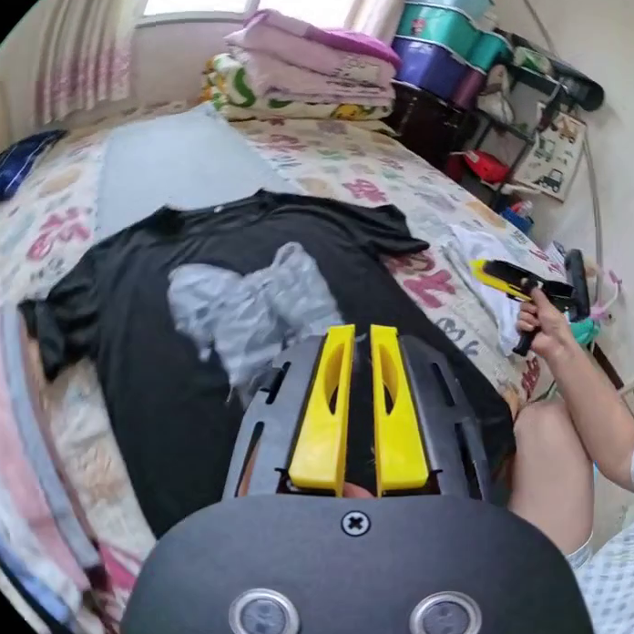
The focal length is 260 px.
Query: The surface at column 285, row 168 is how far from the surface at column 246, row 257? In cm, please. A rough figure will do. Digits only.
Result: 41
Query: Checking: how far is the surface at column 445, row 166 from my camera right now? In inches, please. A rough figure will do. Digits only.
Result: 63
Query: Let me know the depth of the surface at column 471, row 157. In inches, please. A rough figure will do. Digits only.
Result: 55
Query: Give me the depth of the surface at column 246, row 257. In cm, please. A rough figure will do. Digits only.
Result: 43
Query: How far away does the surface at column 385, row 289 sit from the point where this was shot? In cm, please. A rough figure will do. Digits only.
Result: 45
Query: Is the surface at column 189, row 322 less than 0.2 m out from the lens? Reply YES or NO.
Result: NO
